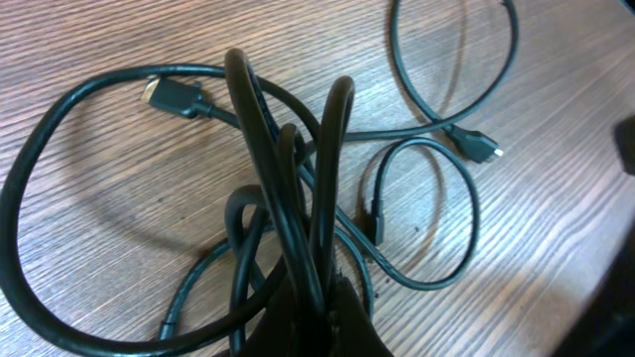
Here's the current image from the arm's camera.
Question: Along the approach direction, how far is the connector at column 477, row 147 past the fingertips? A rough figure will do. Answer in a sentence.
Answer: The gripper's remaining advance to be level with the connector at column 477, row 147 is 0.16 meters.

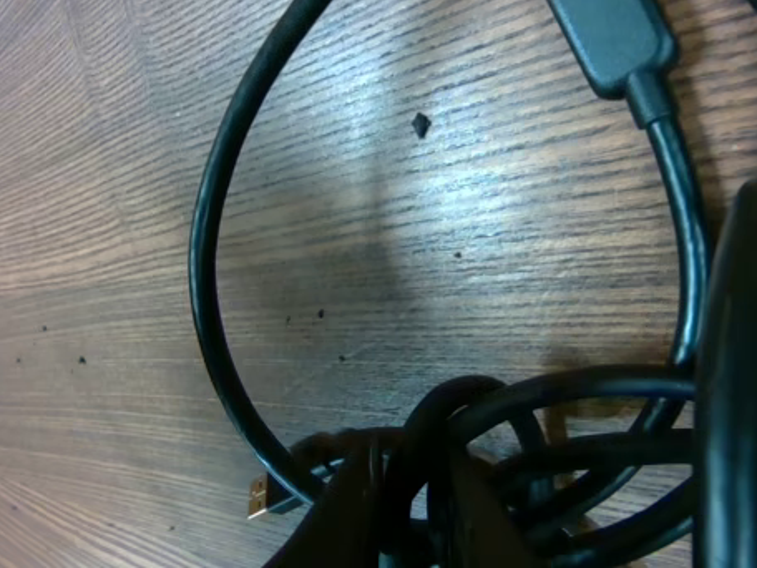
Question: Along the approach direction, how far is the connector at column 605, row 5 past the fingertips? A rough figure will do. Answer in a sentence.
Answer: The gripper's remaining advance to be level with the connector at column 605, row 5 is 0.03 meters.

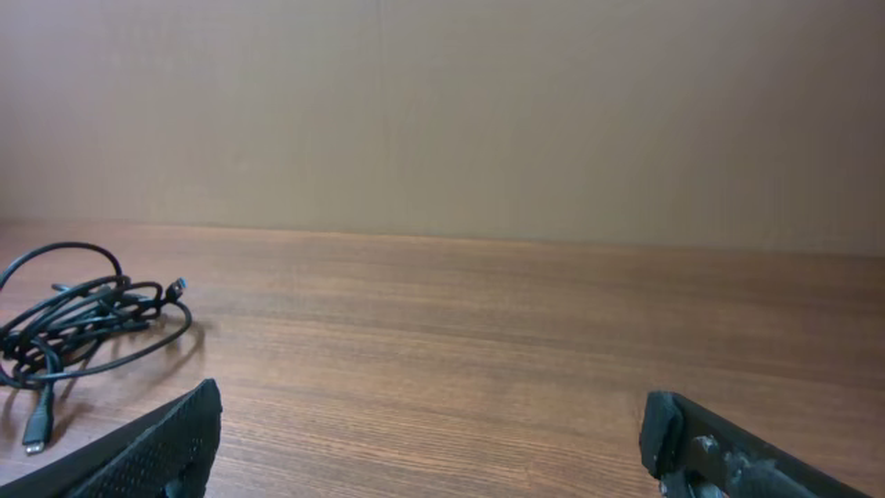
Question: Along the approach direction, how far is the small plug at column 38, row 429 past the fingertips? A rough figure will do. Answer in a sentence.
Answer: The gripper's remaining advance to be level with the small plug at column 38, row 429 is 0.17 meters.

